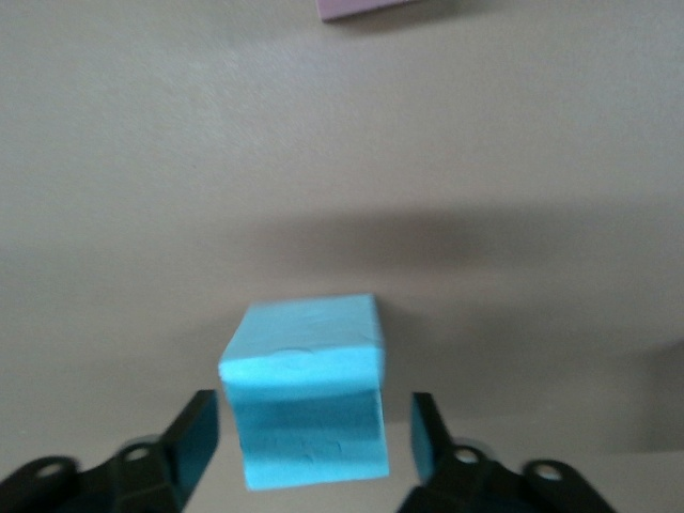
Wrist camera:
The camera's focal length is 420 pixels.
am I lined up on the blue block to within 1 cm
True or false?
False
